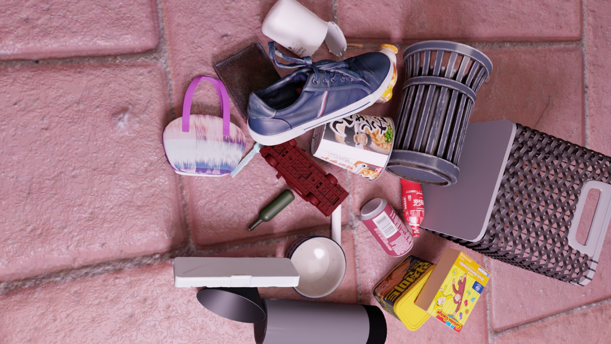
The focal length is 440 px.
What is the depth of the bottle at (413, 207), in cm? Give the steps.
Opposite edges: (410, 181), (415, 237)
Actual size ~ 11.3 cm
Size in the image = sqrt((415 - 410)**2 + (237 - 181)**2) = 56 px
Depth = focal length * actual size / size in the image = 440 * 11.3 / 56 = 88.8 cm
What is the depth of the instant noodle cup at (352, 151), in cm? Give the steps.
Opposite edges: (310, 148), (392, 148)
Actual size ~ 15.1 cm
Size in the image = 392 - 310 = 82 px
Depth = focal length * actual size / size in the image = 440 * 15.1 / 82 = 81.0 cm
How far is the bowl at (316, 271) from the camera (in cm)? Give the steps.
Opposite edges: (316, 235), (316, 298)
Actual size ~ 11.8 cm
Size in the image = 298 - 235 = 63 px
Depth = focal length * actual size / size in the image = 440 * 11.8 / 63 = 82.4 cm
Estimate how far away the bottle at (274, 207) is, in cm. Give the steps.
Opposite edges: (248, 230), (292, 192)
Actual size ~ 10.6 cm
Size in the image = sqrt((292 - 248)**2 + (230 - 192)**2) = 58 px
Depth = focal length * actual size / size in the image = 440 * 10.6 / 58 = 80.4 cm
